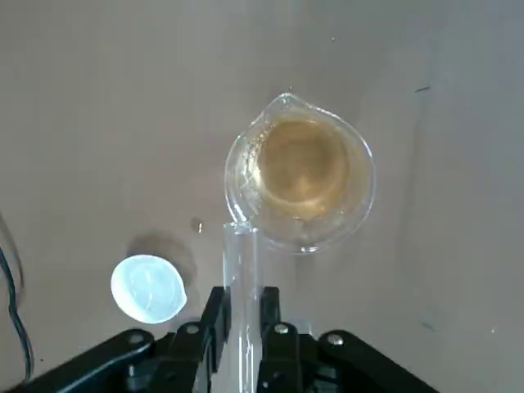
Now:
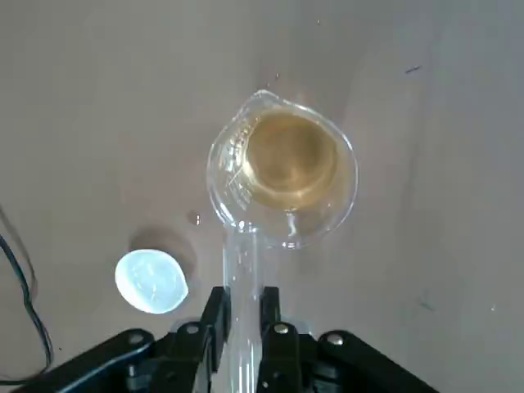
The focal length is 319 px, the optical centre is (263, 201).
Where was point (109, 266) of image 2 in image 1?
[105, 272]
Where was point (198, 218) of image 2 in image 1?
[200, 226]
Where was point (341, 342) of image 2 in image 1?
on the gripper
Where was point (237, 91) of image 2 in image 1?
[250, 99]
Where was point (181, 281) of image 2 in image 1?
[179, 289]
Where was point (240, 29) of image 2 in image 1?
[256, 39]
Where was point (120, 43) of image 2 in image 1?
[136, 47]
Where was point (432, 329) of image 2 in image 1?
[433, 350]
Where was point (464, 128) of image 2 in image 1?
[469, 147]
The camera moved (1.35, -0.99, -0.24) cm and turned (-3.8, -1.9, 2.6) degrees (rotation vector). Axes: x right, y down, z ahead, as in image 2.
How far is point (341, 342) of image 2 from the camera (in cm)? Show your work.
Same point in image 1: it moves with the camera, so can't triangulate
Estimated depth ≈ 10.0 cm
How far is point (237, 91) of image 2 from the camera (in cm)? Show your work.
Same point in image 1: (250, 99)
Lens distortion: small
Corrected for the turn = (250, 99) rotated by (3.8, 1.9, -2.6) degrees = (255, 76)
Shift in x = 255 - 237 = 18 px
Pixels from centre = 255 - 263 = -8 px
Depth = (focal length × move right - pixels from centre × move ahead) / shift = (319 × 1.35 - (-8) × (-0.24)) / 18 = (430.65 - 1.92) / 18 = 428.73 / 18 = 23.8 cm
